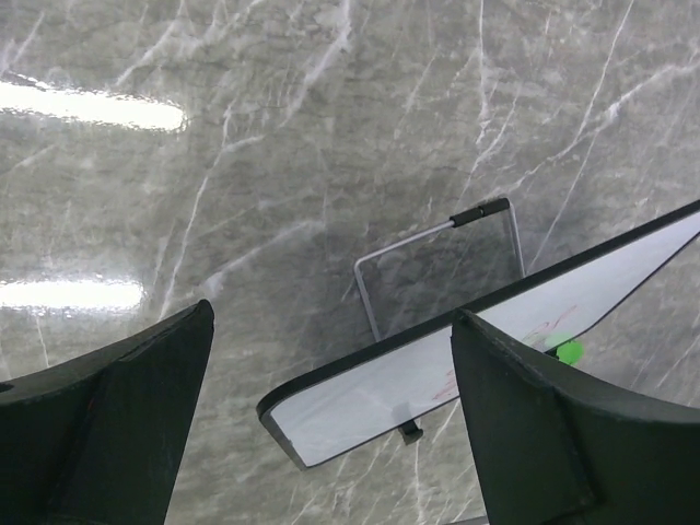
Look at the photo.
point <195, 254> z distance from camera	29.7 centimetres
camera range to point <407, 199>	34.1 centimetres
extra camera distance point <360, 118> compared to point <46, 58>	6.9 centimetres
